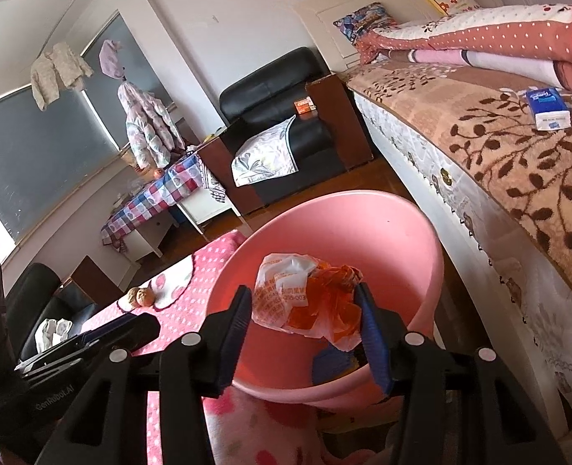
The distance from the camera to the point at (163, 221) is 2.2 m.
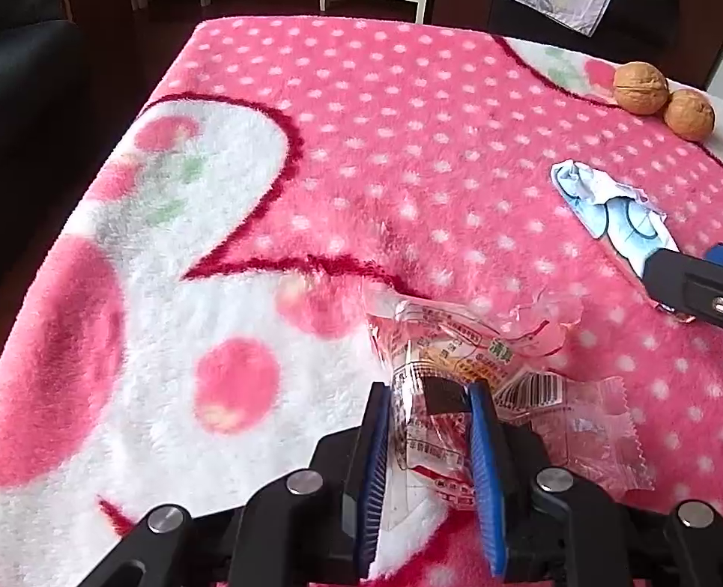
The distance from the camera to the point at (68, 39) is 0.7 m.
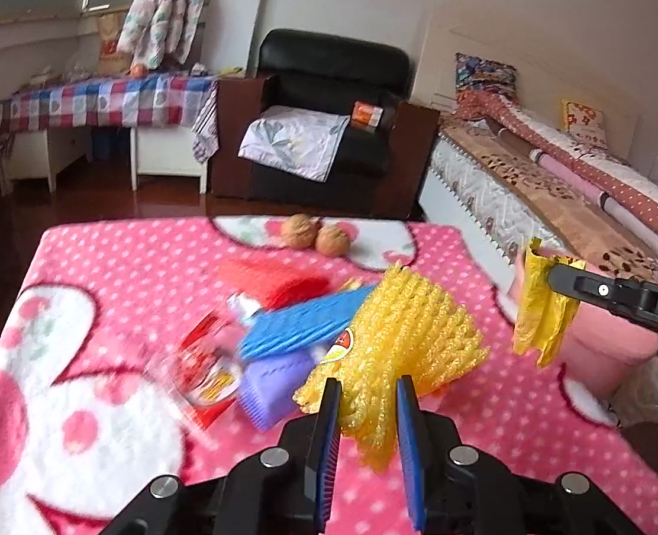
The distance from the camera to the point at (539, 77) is 1.8 m.
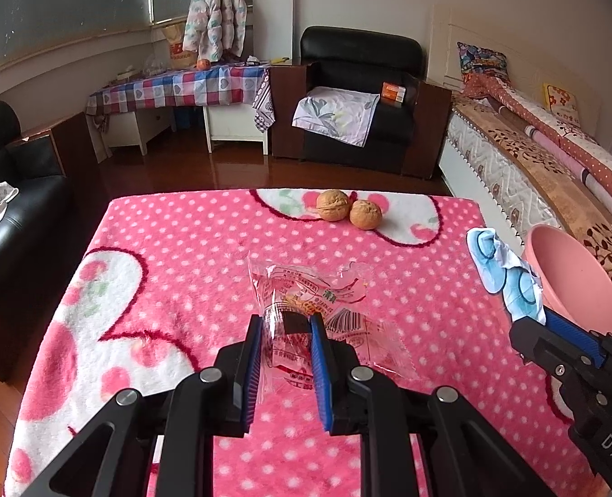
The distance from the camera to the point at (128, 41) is 1.4 m.
